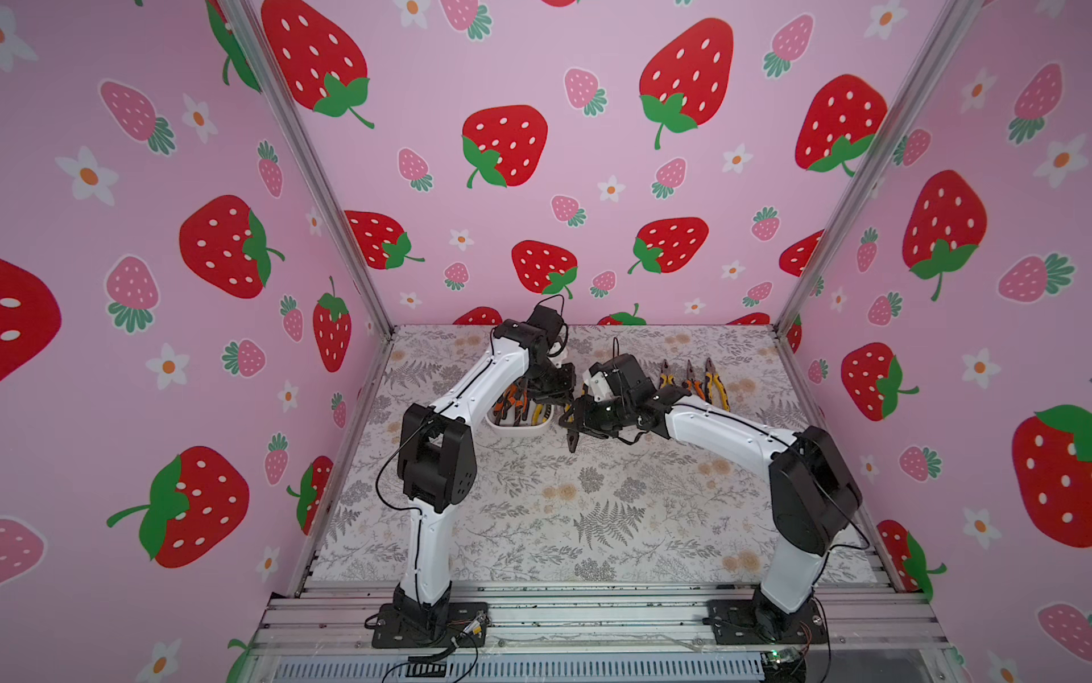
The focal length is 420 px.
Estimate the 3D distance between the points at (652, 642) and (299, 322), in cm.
93.2
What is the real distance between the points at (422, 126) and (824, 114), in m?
0.810
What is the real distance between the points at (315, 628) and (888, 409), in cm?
120.3
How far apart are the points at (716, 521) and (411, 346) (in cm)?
90.9
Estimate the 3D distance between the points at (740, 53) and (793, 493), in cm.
77.6
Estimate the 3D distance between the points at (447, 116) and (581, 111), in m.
0.268
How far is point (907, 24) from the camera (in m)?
0.720
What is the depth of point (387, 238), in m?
1.041
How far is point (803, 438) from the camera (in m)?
0.506
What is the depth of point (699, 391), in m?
1.081
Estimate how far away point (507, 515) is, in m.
0.885
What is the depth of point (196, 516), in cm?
62.1
